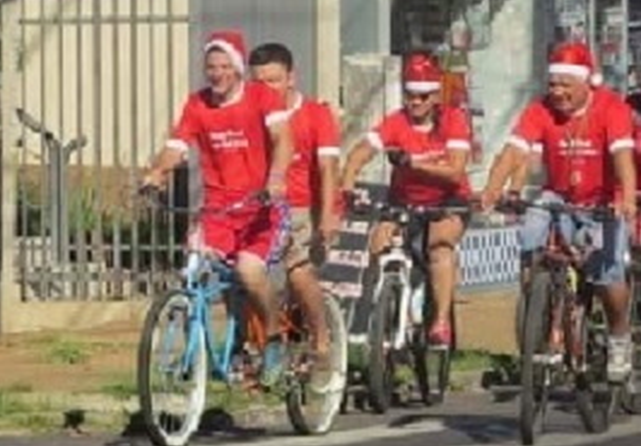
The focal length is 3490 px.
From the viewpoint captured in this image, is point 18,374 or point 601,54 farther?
point 601,54

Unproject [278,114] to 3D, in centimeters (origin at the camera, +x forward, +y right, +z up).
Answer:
(1691, -20, 52)

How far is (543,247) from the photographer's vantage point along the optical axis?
17395 mm

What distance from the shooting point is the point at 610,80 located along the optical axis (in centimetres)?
3420

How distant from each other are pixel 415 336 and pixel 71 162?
16.6 ft

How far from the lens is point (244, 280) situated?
16630mm

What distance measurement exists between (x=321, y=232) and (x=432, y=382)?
87.8 inches

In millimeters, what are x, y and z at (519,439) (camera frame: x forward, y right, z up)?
(17290, 985, -1075)

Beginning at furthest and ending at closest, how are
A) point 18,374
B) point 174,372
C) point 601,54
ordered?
point 601,54
point 18,374
point 174,372

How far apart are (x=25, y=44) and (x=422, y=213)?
509 cm

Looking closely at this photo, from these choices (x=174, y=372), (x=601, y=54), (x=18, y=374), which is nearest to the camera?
(x=174, y=372)

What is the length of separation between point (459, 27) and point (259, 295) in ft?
48.0

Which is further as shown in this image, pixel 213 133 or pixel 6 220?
pixel 6 220

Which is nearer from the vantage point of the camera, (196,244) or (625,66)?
(196,244)

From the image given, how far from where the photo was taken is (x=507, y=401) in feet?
65.5

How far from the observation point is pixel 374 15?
2919 cm

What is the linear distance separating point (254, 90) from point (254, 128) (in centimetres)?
28

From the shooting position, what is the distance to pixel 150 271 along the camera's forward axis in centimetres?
2329

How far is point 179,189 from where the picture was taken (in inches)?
920

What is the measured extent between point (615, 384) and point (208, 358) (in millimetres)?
2321

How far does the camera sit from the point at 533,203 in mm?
17534

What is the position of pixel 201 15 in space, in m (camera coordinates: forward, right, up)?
(23.21, -0.79, 1.38)

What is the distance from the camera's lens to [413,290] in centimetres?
1861
